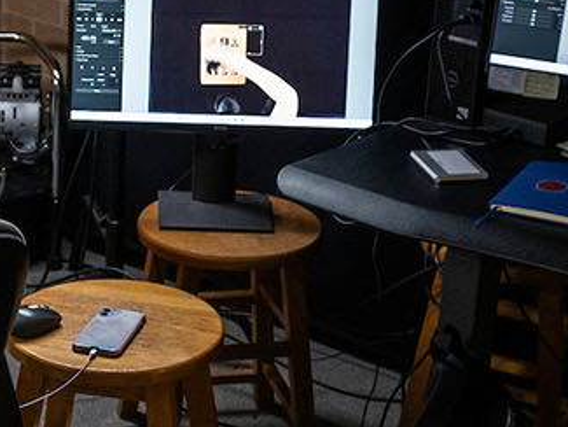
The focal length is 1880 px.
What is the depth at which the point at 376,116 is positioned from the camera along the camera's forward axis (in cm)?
348

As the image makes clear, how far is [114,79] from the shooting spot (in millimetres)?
3325

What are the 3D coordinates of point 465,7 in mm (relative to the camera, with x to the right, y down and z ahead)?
(300, -339, 3112)

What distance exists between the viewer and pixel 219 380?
333cm

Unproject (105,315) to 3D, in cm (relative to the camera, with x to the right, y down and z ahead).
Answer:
(-26, 15, 278)

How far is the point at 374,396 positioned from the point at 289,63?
80 centimetres

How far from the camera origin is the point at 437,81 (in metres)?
3.41

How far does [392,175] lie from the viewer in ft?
9.66

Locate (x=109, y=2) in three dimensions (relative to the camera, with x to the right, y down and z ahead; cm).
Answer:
(-30, -37, 328)

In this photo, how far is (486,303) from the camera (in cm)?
294

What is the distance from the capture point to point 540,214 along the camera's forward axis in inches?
108

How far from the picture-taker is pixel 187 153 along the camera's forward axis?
4169 millimetres

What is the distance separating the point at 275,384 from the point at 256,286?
10.8 inches

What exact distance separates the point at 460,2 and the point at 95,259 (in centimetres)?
155

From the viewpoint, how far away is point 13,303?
222cm
